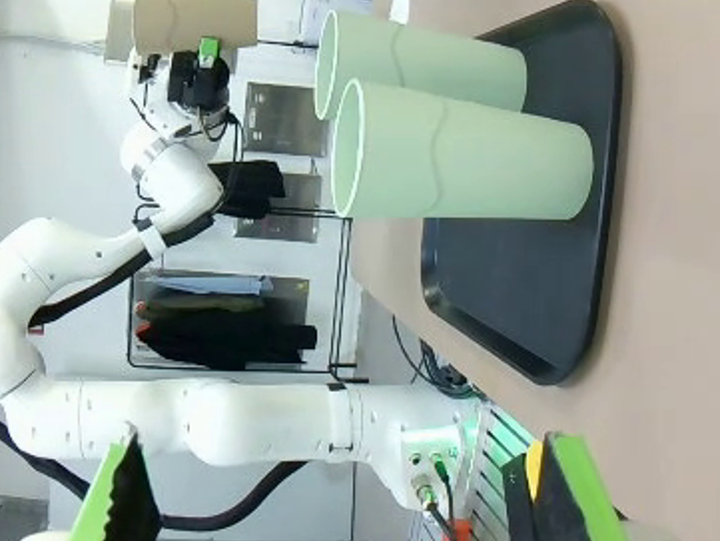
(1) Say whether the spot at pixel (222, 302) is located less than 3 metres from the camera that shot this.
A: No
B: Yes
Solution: A
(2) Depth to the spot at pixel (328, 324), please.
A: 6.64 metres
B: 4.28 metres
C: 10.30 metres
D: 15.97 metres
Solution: B
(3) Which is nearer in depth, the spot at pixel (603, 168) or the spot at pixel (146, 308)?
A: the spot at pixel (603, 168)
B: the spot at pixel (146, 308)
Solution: A
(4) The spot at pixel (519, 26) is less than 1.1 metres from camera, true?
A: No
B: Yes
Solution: B
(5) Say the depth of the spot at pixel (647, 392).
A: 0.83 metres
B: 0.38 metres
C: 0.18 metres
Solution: B
